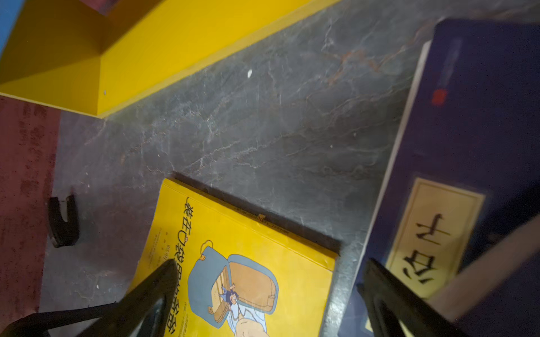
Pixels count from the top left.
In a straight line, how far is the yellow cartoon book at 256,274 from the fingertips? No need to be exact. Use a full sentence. From the fingertips, the distance to the yellow cartoon book at 256,274 comes to 71 millimetres.
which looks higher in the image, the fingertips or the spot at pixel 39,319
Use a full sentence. In the image, the fingertips appear higher than the spot at pixel 39,319.
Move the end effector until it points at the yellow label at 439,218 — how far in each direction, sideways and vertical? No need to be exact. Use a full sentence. Relative to where the gripper currently aims, the yellow label at 439,218 lies 94 millimetres to the right and 17 millimetres up.
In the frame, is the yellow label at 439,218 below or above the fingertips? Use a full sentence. In the frame, the yellow label at 439,218 is above the fingertips.
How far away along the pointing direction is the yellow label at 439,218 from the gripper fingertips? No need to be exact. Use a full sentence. The forward offset of the yellow label at 439,218 from the gripper's fingertips along the approach axis is 16 millimetres.
